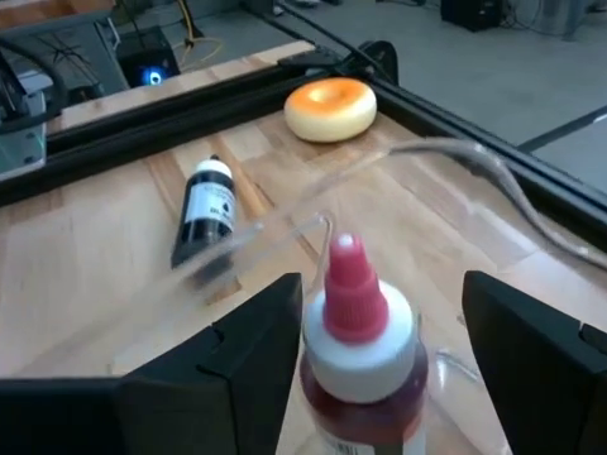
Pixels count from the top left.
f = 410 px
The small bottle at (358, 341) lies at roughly 4 inches from the camera.
